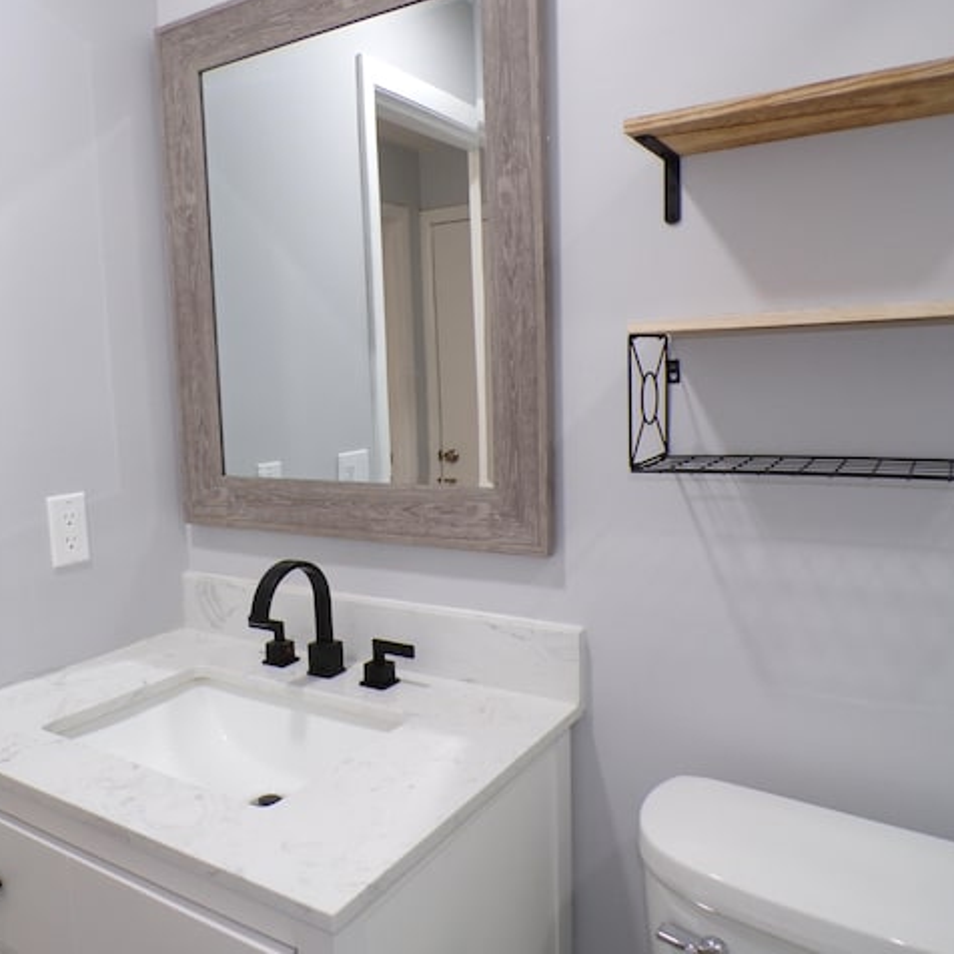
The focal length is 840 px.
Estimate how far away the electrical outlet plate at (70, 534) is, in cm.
144.1
